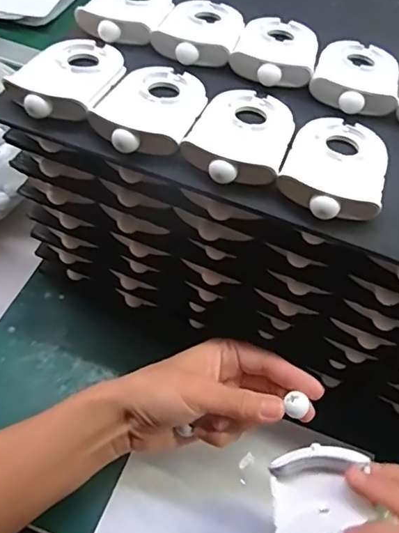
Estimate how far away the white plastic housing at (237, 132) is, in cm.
31.2
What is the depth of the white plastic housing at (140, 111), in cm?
32.0
